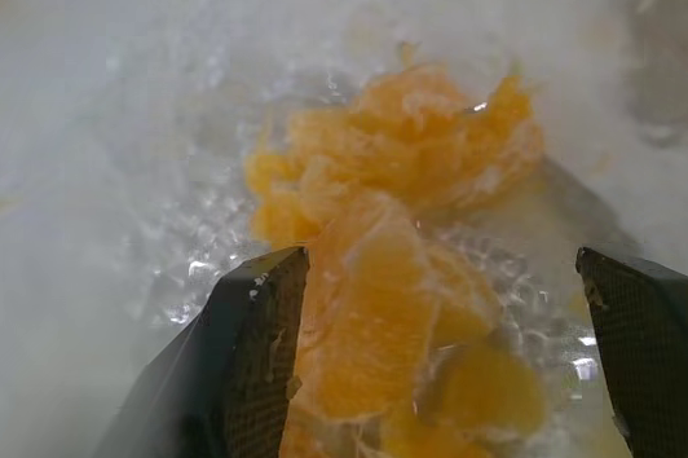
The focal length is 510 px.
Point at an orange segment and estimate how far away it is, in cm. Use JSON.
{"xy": [492, 396], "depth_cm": 10.6}
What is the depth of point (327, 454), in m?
0.106
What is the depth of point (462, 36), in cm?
15.3
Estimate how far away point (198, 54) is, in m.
0.168
